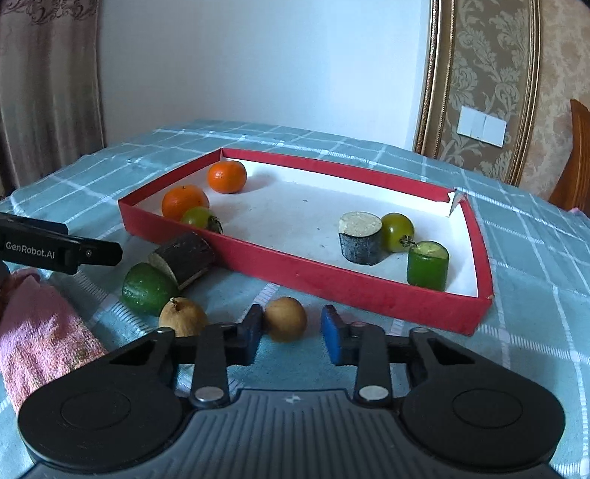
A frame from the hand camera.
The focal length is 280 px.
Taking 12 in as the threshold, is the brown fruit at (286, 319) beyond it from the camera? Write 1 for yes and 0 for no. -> 0
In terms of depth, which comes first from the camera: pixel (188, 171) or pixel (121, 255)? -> Pixel (121, 255).
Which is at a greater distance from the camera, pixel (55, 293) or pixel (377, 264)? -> Pixel (377, 264).
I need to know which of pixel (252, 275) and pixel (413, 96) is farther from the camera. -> Pixel (413, 96).
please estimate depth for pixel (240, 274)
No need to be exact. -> Approx. 8 in.
